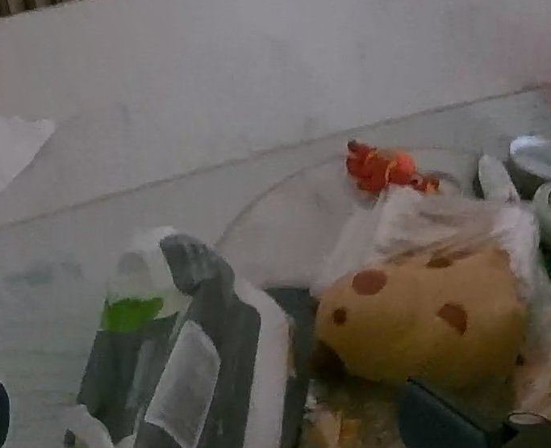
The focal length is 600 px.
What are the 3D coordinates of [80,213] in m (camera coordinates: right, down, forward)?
(-0.100, -0.006, 0.300)

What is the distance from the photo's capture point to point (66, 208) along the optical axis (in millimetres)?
302

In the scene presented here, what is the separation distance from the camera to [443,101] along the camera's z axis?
1.311ft

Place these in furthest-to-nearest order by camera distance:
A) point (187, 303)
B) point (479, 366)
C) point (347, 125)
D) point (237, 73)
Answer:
1. point (237, 73)
2. point (347, 125)
3. point (479, 366)
4. point (187, 303)

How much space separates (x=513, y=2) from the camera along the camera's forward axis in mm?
569

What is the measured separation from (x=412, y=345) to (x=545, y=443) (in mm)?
110

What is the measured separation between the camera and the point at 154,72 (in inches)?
16.37

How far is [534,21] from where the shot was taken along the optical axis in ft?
1.749

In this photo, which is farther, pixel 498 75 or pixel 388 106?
pixel 498 75

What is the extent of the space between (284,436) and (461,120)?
10.26 inches

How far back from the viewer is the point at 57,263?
0.274 metres

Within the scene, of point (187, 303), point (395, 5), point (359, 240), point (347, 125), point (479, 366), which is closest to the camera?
point (187, 303)

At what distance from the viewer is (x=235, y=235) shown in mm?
293

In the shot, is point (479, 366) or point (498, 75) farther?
point (498, 75)

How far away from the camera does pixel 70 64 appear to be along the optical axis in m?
0.425

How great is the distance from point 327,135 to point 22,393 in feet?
0.750

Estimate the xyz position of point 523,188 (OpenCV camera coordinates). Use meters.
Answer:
(0.143, -0.021, 0.326)

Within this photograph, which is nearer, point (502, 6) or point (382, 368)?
point (382, 368)

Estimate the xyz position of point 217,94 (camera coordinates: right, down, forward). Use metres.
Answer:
(-0.038, -0.085, 0.392)

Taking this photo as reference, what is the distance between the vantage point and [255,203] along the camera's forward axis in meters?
0.310

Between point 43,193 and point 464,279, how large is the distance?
0.734ft

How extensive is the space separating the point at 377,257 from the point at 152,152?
15.1 centimetres

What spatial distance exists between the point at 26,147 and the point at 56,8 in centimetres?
24.1
